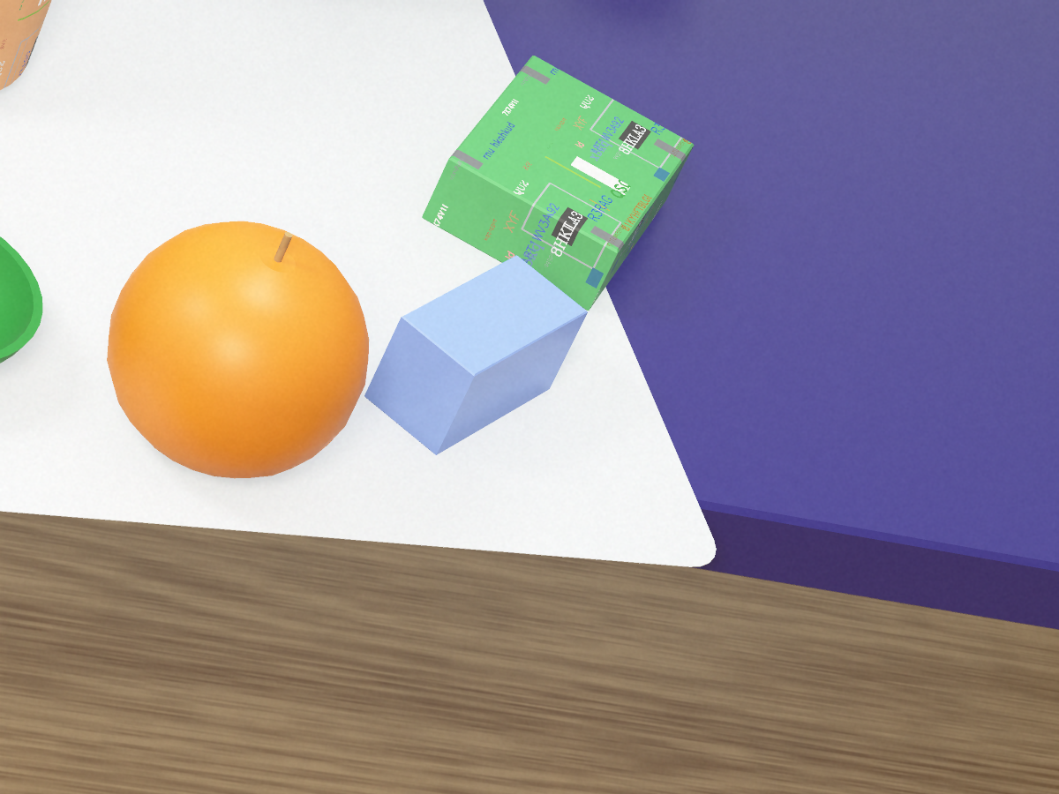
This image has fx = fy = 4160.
> How far from the block at pixel (475, 354) is the box at pixel (558, 180)? (in feet) Answer in JSON.
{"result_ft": 0.4}
> Judging from the image, how far is the spot at pixel (398, 294) from the spot at pixel (754, 210)? (in feet) Answer in JSON.
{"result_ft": 0.6}
> What distance separates the box at pixel (558, 180) from the camera? (in feet) Answer in JSON.
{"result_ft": 4.7}
> I need to know which is nearer the camera, the spot at pixel (238, 332) or the spot at pixel (162, 532). Answer in JSON.
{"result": "spot at pixel (238, 332)"}
> Can you tell how far the block at pixel (475, 354) is from the camera? (in feet) Answer in JSON.
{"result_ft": 4.4}
